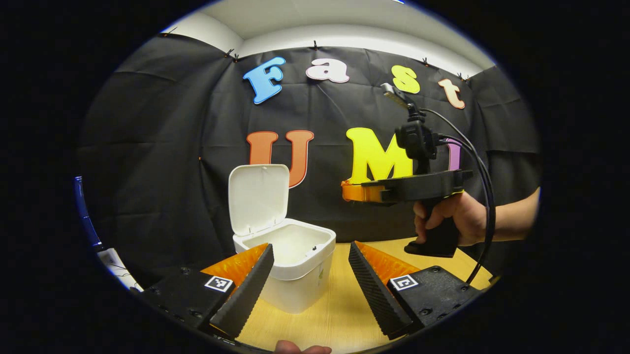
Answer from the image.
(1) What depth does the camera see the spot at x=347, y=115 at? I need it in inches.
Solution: 25.0 inches
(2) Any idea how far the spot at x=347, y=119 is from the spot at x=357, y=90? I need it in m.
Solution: 0.193 meters
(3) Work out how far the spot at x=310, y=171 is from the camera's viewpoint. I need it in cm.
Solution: 66.4 centimeters
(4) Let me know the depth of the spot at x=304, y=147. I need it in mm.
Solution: 657 millimeters
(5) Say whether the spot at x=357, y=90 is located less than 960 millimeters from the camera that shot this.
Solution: yes
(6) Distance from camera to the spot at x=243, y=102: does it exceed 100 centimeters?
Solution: no
